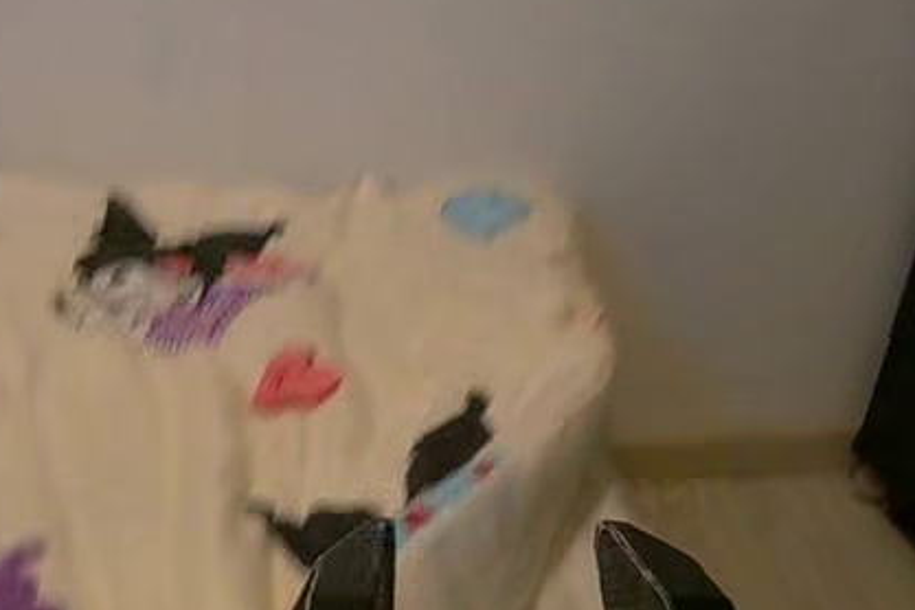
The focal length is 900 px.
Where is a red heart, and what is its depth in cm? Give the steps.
Pixel: (299, 382)
Opposite edges: (262, 379), (343, 379)
Size in pixels = 343 − 262 = 81 px
True size ≈ 6.1 cm
Depth = focal length × true size ÷ size in pixels = 900 × 6.1 ÷ 81 = 67.8 cm
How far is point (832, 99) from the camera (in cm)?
92.3
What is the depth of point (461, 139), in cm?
93.5
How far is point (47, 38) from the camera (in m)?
0.870
